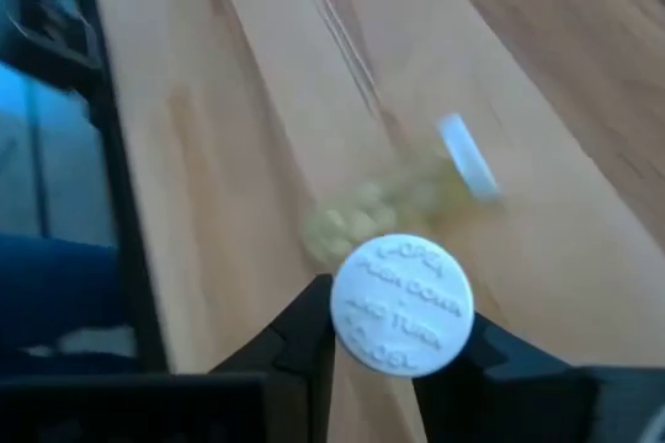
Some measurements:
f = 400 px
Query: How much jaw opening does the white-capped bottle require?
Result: 2.4cm.
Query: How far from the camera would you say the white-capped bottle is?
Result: 6.7cm.
